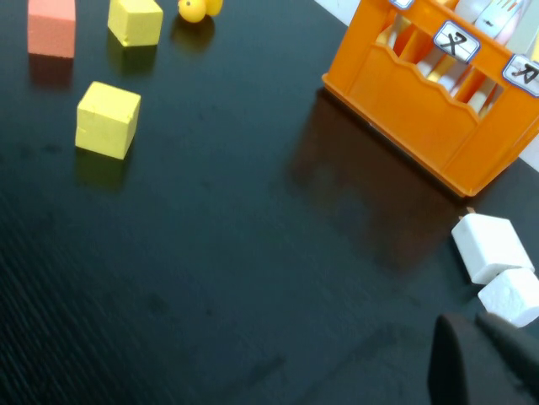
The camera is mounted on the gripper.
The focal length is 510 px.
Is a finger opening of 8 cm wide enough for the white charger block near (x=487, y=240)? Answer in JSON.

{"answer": true}

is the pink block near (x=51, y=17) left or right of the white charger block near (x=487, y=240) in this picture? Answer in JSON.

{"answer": "left"}

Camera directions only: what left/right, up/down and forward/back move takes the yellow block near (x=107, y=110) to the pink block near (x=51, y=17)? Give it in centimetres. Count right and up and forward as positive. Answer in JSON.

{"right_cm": -5.9, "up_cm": 8.2, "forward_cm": 5.4}

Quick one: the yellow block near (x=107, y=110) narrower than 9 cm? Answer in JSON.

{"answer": true}

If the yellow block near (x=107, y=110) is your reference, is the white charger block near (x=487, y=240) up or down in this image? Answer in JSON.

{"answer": "down"}

